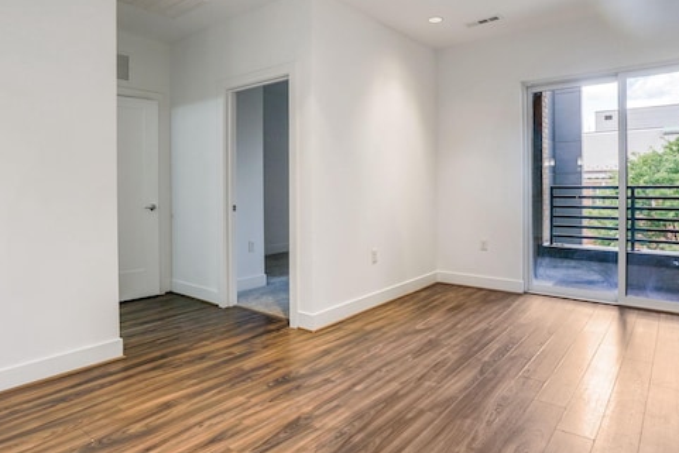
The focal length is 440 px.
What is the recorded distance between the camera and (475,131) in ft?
15.8

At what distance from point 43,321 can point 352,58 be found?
9.74ft

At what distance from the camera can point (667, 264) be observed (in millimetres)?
3881

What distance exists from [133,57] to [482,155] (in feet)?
12.2

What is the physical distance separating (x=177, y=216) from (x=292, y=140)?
1825 millimetres

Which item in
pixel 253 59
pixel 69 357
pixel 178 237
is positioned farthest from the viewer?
pixel 178 237

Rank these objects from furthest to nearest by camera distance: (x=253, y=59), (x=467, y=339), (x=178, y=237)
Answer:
(x=178, y=237) → (x=253, y=59) → (x=467, y=339)

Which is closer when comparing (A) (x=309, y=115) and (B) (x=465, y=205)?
(A) (x=309, y=115)

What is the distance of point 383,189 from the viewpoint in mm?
4196

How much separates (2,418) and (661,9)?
5399 mm

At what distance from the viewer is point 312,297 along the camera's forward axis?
3.42m

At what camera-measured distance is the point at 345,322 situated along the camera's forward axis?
11.8 ft

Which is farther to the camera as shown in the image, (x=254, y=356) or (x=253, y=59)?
(x=253, y=59)

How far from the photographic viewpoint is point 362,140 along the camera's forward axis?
3910mm

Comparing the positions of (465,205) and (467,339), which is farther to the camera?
(465,205)

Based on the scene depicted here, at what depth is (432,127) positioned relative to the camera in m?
4.99

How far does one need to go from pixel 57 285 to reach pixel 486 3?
387cm

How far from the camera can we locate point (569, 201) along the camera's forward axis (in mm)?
4325

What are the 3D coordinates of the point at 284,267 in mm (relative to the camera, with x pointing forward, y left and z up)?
(6285, 795, -595)

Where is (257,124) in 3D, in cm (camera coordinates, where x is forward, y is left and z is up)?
(504, 94, 116)

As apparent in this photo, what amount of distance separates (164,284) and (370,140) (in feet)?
8.65

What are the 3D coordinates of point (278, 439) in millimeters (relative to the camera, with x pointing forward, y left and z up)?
(1862, 263, -924)

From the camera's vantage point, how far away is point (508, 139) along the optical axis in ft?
15.0
